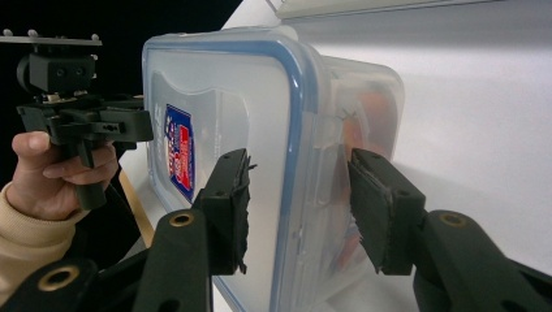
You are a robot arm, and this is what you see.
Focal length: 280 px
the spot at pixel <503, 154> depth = 0.15 m
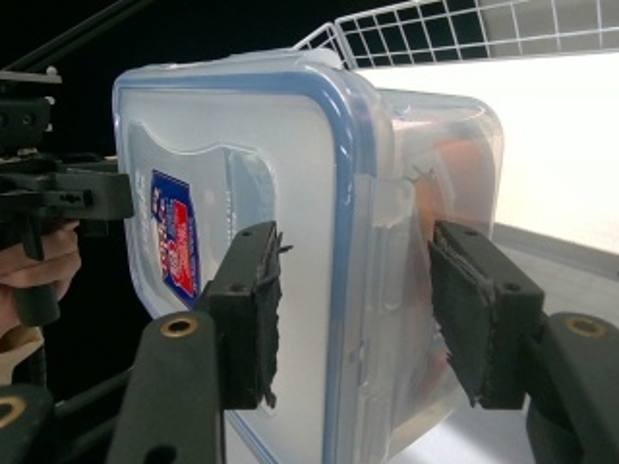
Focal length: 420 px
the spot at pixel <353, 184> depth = 0.09 m
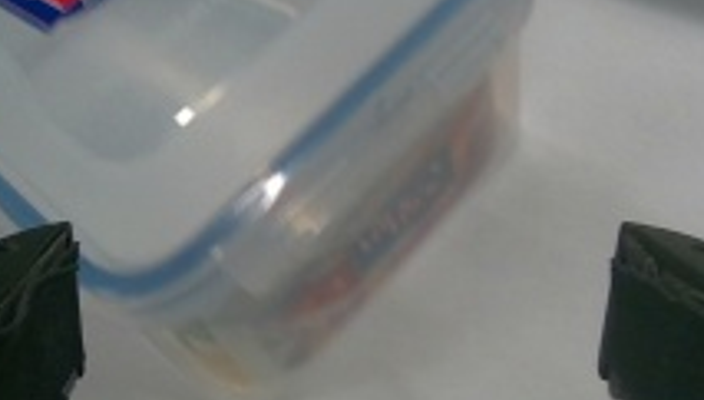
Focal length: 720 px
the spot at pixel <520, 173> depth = 0.20 m
